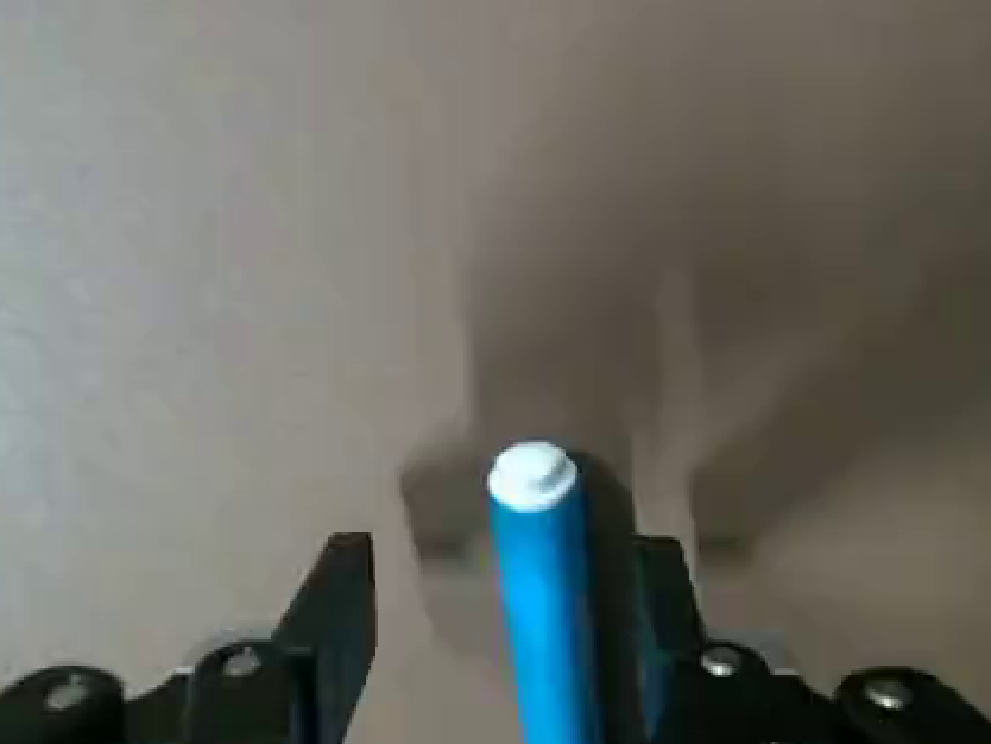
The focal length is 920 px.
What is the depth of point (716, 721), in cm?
9.4
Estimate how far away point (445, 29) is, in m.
0.14
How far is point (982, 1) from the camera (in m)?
0.14
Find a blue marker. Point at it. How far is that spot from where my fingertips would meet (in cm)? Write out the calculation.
Where the fingertips would meet: pixel (508, 573), depth ~ 15.6 cm
Blue marker: pixel (533, 483), depth ~ 15.0 cm
Forward = object depth - fingertip depth = 15.0 - 15.6 = -0.6 cm
Right of the fingertips ~ 0.4 cm
Down from the fingertips ~ -1.7 cm
Straight-line distance = sqrt(forward**2 + right**2 + down**2) = sqrt((-0.6)**2 + 0.4**2 + (-1.7)**2) = 1.8 cm
